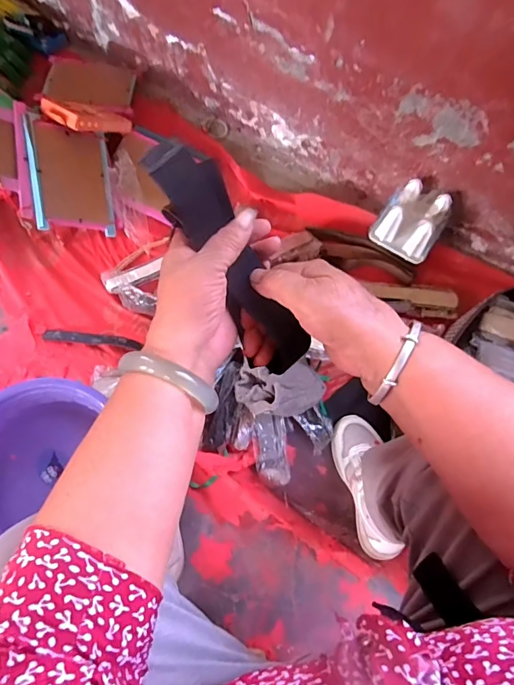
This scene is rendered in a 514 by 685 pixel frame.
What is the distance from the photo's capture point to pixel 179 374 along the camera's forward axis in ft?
0.965

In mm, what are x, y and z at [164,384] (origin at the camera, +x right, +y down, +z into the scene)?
(-61, 28, 282)

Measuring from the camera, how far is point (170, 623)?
0.339 metres

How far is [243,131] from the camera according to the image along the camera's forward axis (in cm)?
107.3

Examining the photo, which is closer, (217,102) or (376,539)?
(376,539)

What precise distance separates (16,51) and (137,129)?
44.7 centimetres

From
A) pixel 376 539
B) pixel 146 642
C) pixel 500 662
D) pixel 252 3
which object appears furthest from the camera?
pixel 252 3

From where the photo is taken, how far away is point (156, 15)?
944 mm

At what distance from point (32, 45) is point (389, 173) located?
97.1 cm

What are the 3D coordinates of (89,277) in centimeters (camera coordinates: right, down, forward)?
(-35.3, -13.3, 91.0)

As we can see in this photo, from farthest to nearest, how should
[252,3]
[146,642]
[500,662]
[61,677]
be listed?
[252,3]
[146,642]
[500,662]
[61,677]

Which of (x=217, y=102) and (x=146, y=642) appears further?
(x=217, y=102)

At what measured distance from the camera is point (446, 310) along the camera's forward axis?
0.902 meters

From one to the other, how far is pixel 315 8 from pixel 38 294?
71.6 cm

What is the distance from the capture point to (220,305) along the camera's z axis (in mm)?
311

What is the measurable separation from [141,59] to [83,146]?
0.316 metres

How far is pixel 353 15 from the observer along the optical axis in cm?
73.3

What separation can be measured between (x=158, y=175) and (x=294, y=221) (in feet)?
2.266

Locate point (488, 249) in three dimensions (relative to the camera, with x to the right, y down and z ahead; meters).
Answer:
(0.486, -0.192, 0.956)

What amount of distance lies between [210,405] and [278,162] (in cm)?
87.8

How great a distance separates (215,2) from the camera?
84.9 centimetres

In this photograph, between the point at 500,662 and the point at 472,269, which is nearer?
the point at 500,662

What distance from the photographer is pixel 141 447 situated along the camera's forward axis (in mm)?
265
